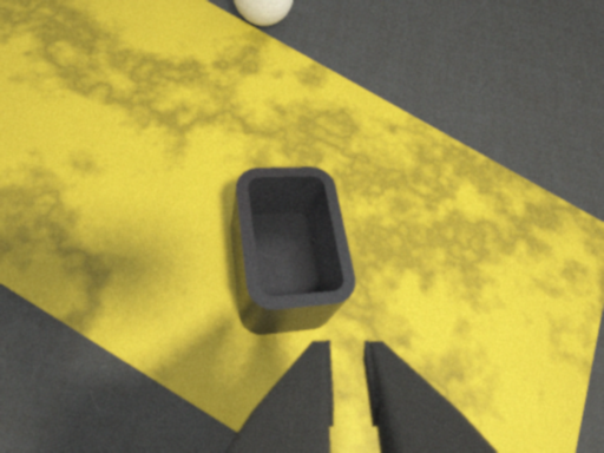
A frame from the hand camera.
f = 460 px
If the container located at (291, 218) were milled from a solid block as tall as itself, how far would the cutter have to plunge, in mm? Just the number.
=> 40
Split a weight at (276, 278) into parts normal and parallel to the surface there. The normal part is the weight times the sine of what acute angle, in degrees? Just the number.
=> 90
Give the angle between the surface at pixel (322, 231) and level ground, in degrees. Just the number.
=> 90
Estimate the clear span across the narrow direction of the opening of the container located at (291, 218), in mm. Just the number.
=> 39
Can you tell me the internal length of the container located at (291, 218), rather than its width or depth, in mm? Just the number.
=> 61
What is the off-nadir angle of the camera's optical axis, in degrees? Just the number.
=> 29
